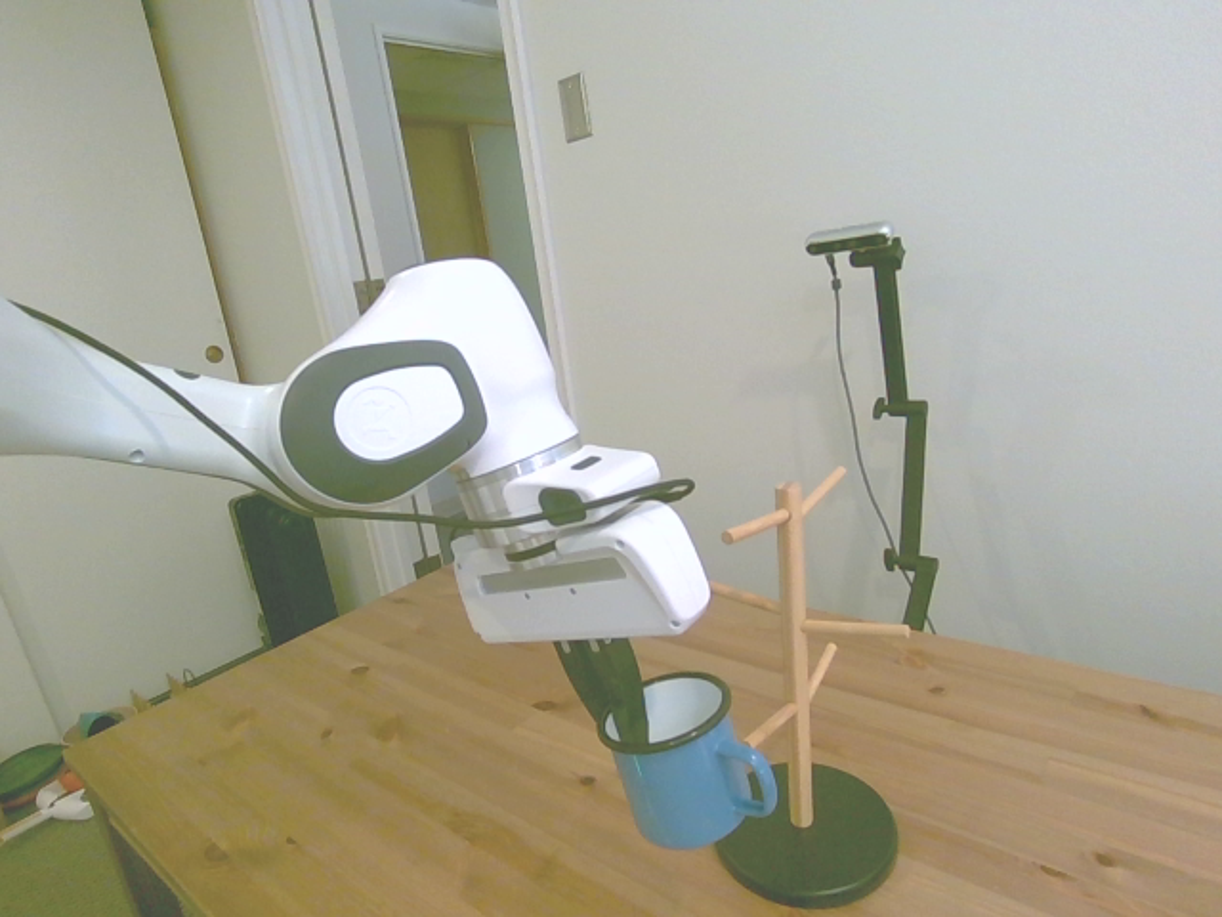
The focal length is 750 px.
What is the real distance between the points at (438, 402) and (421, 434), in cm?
2.0
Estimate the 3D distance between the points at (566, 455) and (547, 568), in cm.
7.8
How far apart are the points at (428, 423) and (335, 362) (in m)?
0.057
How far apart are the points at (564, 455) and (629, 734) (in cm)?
19.0
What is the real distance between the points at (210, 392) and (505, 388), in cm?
18.7
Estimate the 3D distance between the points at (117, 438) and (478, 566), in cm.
23.0
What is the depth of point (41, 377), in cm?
39.1
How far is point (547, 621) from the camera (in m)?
0.498
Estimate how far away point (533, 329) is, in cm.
46.8
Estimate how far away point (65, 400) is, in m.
0.410
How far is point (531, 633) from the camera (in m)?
0.514
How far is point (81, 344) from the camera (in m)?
0.422
